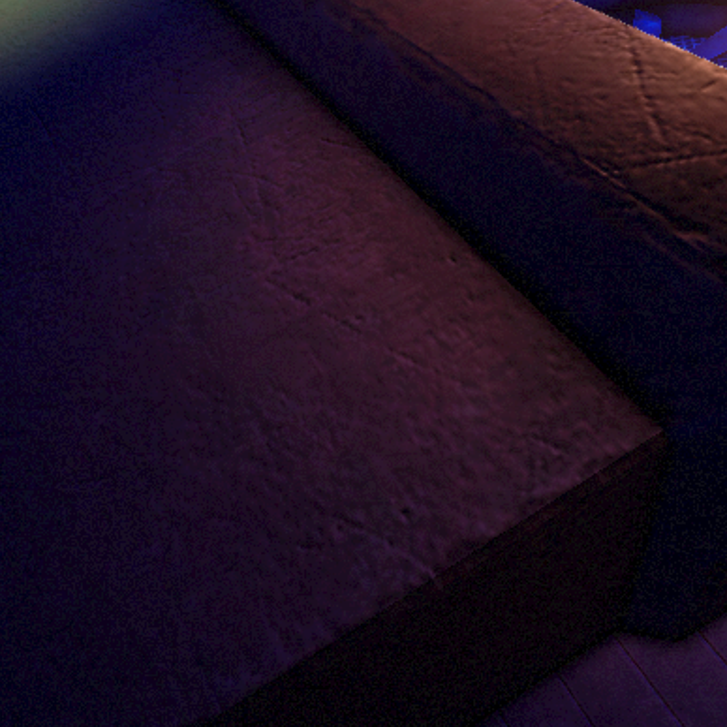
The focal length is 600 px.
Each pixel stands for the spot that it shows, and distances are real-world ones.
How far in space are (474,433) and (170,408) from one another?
1335 millimetres

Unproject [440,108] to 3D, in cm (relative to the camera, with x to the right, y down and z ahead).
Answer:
(35, -115, 282)

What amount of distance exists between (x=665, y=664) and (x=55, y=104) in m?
6.09

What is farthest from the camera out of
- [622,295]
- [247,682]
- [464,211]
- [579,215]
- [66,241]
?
[66,241]

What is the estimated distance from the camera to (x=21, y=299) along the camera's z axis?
3.43 metres

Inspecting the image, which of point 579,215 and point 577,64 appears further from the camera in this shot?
point 577,64

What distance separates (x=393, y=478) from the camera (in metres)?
2.13

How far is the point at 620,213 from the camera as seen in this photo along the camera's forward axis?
206 centimetres

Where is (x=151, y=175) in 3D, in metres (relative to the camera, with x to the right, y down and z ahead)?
(-1.29, -1.13, 3.79)

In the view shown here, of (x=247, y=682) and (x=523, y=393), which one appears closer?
(x=247, y=682)

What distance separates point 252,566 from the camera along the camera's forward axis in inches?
81.9

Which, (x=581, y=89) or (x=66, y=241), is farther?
(x=66, y=241)

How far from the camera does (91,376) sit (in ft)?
9.50

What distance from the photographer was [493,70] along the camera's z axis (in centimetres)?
272

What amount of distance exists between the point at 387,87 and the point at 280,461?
2.01m

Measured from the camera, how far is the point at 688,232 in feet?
6.25

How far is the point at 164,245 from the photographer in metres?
3.34

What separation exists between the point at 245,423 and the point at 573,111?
1793 mm

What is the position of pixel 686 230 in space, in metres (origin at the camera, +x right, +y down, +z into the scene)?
(1.02, -0.41, 1.91)

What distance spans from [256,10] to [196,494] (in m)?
3.62

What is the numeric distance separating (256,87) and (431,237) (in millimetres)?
2016

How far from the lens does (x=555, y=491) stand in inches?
76.0

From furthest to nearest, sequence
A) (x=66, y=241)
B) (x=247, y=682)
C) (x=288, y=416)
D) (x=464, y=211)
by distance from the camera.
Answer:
1. (x=66, y=241)
2. (x=464, y=211)
3. (x=288, y=416)
4. (x=247, y=682)
